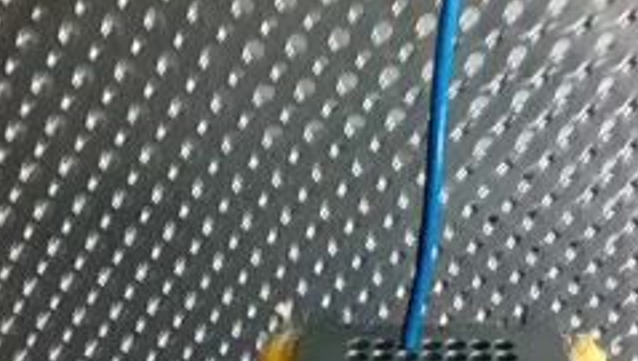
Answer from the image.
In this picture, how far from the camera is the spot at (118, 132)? Somewhere near 40.3 centimetres.
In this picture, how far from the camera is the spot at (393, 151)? Somewhere near 38.9 centimetres.
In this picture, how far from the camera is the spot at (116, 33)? Somewhere near 38.8 centimetres.
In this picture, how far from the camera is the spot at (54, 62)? Somewhere near 39.6 centimetres.
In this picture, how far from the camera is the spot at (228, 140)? Somewhere near 40.1 centimetres.
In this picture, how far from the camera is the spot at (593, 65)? Somewhere near 36.5 centimetres.
